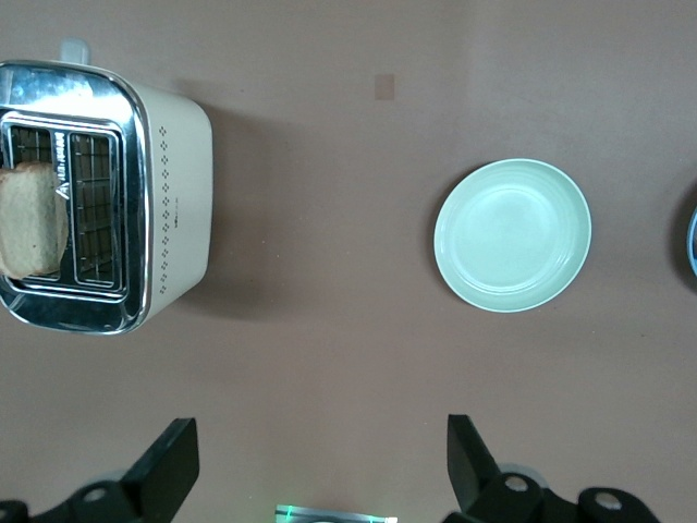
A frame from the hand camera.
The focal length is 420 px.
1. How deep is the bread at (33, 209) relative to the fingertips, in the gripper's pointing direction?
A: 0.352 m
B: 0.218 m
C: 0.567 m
B
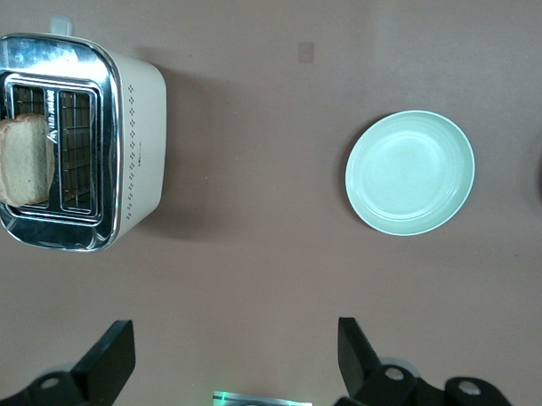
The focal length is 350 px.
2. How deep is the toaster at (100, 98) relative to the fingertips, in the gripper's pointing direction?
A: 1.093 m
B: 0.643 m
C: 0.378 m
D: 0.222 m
D
